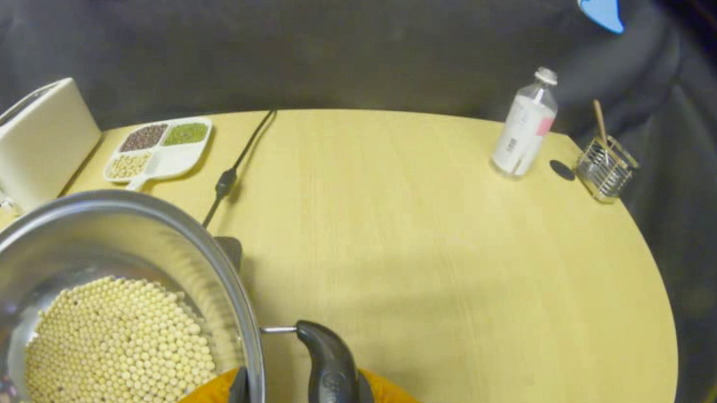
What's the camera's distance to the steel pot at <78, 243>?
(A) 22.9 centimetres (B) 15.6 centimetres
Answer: B
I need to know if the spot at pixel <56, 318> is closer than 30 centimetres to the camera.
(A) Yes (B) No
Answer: A
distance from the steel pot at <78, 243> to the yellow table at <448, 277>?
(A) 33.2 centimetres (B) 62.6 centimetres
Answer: A
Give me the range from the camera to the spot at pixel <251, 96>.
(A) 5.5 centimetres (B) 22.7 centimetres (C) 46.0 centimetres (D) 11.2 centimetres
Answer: C
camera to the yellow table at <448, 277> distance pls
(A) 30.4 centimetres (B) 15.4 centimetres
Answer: A
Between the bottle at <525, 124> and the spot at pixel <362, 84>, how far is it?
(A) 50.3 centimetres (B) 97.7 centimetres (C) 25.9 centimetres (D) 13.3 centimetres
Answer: C
